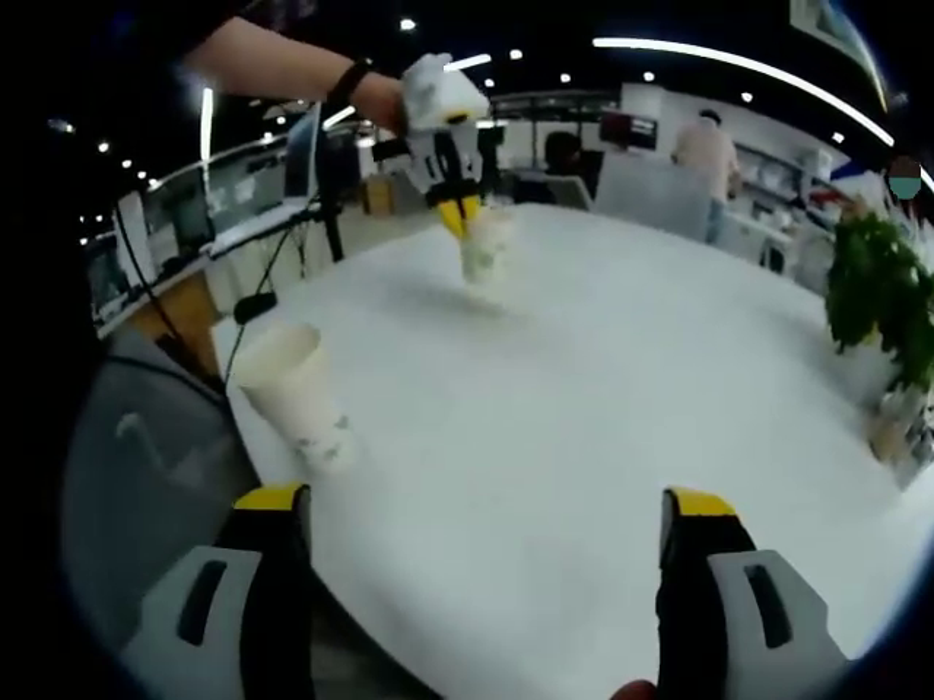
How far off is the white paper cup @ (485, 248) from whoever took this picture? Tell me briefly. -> The depth of the white paper cup @ (485, 248) is 32 centimeters.
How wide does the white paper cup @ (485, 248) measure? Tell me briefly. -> A gripper closing on the white paper cup @ (485, 248) needs an opening of about 5 centimeters.
